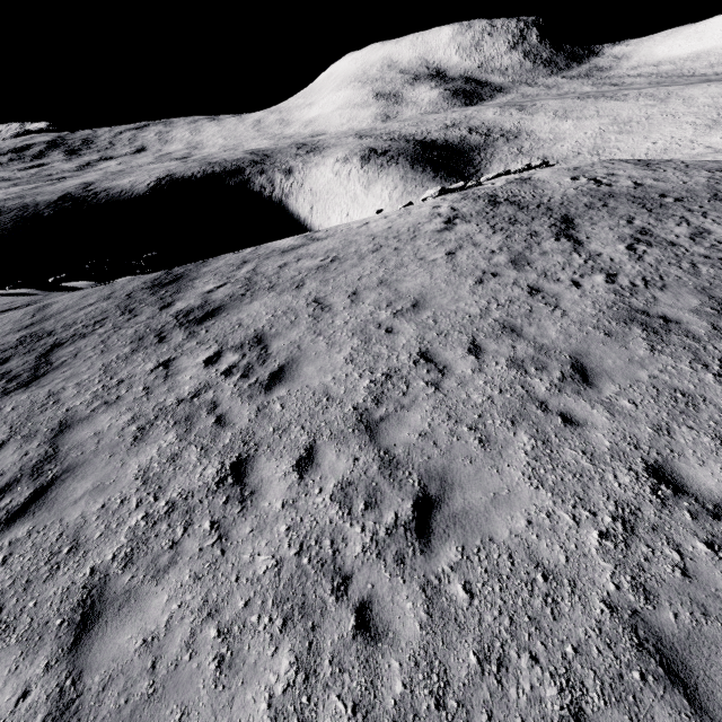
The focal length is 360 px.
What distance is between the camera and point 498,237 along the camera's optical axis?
42.5ft

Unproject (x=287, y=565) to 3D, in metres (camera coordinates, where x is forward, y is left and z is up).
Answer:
(4.25, 0.87, -2.41)

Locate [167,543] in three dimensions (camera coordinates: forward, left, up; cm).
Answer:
(464, 249, -234)

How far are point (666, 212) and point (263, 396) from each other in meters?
15.7

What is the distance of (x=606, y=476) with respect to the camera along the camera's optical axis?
4.75 meters

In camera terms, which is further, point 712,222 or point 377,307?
point 712,222

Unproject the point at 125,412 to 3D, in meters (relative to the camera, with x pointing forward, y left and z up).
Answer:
(6.97, 4.54, -0.99)

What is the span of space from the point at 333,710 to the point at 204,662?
1.36 meters

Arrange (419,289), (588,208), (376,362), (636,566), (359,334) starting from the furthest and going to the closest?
(588,208), (419,289), (359,334), (376,362), (636,566)

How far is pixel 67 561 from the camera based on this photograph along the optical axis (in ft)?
15.0

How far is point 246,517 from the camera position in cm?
483

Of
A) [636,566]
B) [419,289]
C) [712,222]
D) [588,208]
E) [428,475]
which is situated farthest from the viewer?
[588,208]

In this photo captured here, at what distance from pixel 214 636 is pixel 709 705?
443 centimetres

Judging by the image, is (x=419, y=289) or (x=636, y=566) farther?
(x=419, y=289)

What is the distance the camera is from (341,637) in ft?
11.8

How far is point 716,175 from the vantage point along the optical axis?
16.8m

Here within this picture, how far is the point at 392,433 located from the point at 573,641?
3179 mm

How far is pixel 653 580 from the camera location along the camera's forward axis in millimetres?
3721

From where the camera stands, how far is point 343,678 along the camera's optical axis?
3.33 meters

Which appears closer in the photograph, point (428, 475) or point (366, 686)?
point (366, 686)

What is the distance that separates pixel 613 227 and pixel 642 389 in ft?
30.3

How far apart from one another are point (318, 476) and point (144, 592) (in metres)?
2.38

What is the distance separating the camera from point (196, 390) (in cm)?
730
